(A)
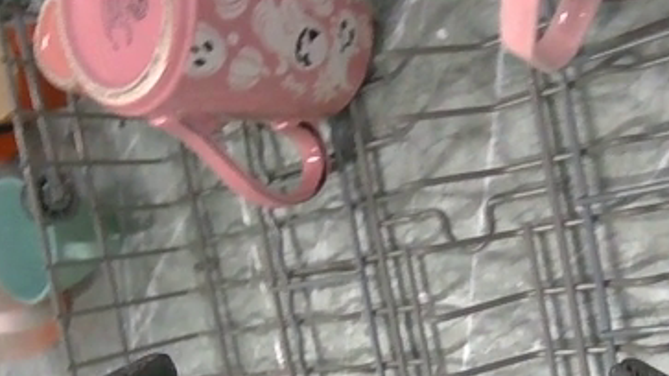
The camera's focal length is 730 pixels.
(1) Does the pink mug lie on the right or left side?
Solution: left
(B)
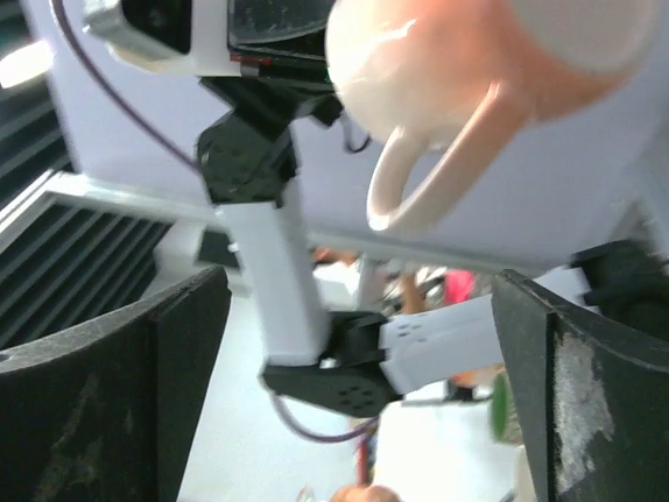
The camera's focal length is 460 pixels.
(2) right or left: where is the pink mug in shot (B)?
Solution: right
